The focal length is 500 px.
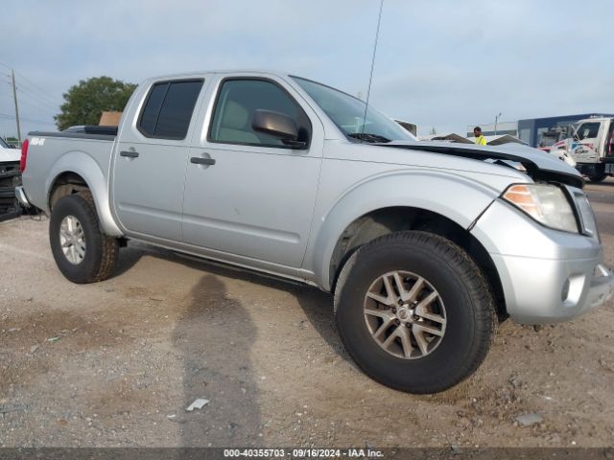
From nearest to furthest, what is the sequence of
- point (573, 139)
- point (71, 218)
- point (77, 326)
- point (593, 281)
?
point (593, 281)
point (77, 326)
point (71, 218)
point (573, 139)

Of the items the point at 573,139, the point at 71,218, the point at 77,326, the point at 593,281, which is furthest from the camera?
the point at 573,139

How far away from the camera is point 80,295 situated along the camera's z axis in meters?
4.44

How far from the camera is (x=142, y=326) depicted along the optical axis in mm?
3750

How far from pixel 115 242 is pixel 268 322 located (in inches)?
69.3

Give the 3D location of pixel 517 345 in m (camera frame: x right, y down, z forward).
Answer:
(1.44, 0.79, 3.42)

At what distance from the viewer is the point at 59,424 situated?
2.48 meters

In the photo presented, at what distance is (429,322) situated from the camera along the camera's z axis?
2709 mm

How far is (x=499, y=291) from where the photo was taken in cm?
275

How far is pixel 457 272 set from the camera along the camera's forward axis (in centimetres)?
254

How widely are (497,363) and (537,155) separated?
1.32 m

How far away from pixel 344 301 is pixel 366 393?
526 mm

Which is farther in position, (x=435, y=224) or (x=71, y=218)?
(x=71, y=218)

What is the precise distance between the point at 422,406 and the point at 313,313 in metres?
1.52

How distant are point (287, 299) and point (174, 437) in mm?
2070

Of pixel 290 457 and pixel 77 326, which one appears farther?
pixel 77 326

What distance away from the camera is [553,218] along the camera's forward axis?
8.53ft

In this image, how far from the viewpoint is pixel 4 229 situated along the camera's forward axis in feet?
25.6

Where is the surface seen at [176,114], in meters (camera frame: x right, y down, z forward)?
(-1.06, -0.94, 4.06)

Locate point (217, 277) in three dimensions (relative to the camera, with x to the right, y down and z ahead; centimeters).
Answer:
(-90, 47, 499)

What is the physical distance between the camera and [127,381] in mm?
2904

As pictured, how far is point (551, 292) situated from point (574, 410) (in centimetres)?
70
